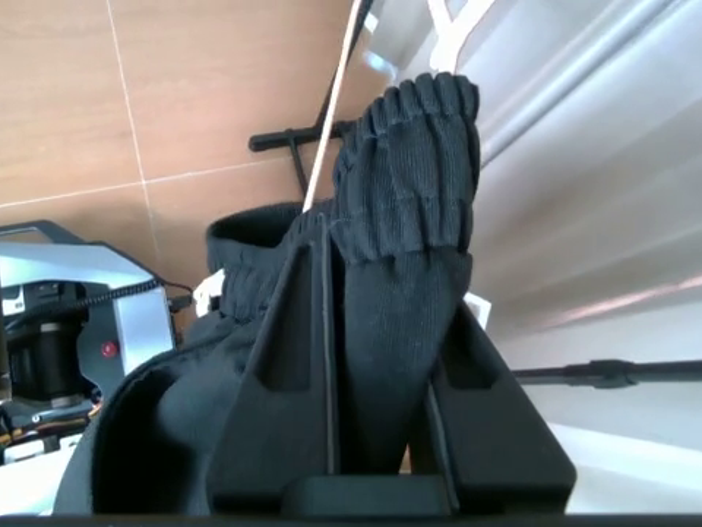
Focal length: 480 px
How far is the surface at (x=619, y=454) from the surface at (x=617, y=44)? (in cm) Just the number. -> 76.8
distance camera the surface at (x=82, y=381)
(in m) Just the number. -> 0.944
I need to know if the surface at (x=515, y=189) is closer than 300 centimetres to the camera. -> Yes
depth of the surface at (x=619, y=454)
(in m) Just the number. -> 0.972
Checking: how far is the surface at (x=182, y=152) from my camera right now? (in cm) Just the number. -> 125.7
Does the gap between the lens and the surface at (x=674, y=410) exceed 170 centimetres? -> No
